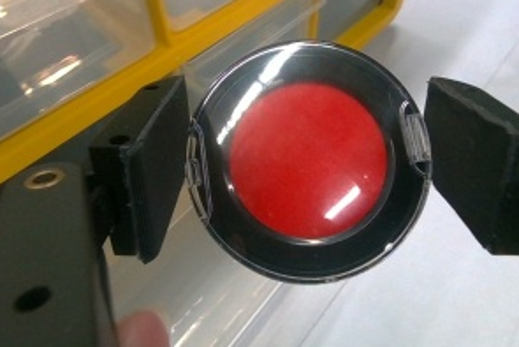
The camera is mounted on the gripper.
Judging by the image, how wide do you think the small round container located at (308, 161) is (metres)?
0.056 m

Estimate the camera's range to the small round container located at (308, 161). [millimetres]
91 mm

